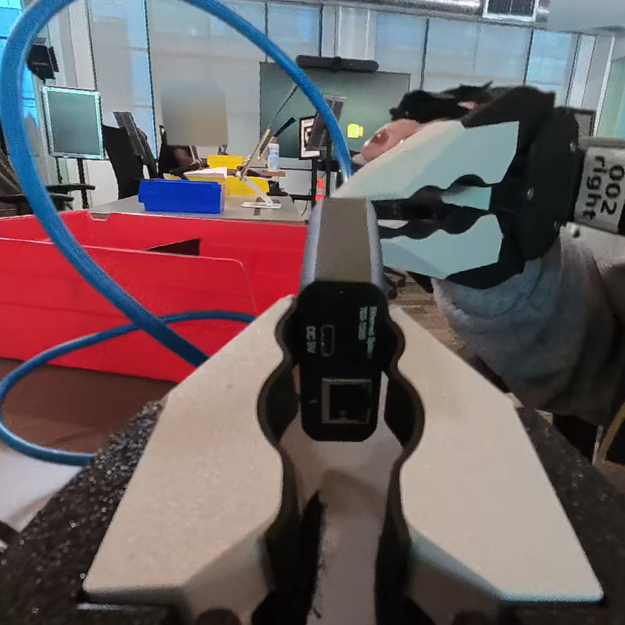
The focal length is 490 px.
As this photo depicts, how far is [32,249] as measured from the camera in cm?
37.0

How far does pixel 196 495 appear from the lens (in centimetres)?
7.3

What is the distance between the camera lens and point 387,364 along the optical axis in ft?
0.41

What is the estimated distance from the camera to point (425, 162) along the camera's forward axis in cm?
19.3

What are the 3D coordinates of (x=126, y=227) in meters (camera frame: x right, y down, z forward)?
(-0.205, -0.089, 0.570)

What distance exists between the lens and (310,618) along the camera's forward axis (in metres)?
0.18

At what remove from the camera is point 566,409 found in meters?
0.40

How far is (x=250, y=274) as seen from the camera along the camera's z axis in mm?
555

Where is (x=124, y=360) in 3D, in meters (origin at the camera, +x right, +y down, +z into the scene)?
(-0.145, 0.041, 0.389)

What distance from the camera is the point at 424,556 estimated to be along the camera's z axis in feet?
0.21

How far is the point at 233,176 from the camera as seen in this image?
8.130 ft

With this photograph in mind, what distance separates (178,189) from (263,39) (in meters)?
1.72

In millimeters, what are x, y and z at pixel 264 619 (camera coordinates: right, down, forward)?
(-18, 117, 177)
